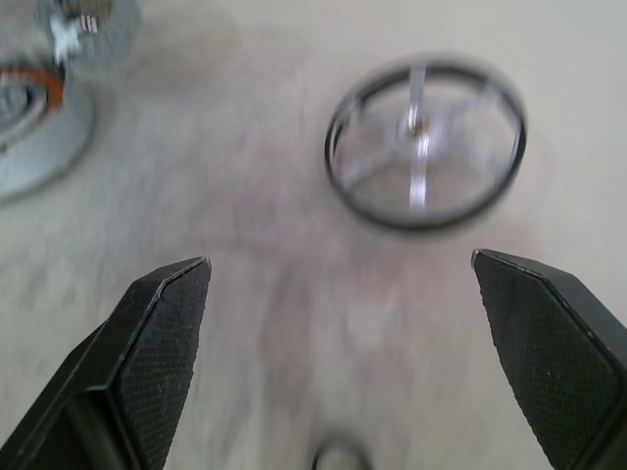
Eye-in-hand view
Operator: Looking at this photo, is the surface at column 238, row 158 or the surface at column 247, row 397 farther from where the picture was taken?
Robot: The surface at column 238, row 158.
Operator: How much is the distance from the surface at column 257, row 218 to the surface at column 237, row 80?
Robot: 4.3 inches.
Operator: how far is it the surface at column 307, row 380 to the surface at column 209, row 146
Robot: 5.5 inches.
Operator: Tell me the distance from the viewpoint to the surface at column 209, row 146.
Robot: 8.6 inches.
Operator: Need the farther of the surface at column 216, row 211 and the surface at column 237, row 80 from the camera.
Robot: The surface at column 237, row 80.
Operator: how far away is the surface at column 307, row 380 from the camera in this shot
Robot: 5.7 inches.
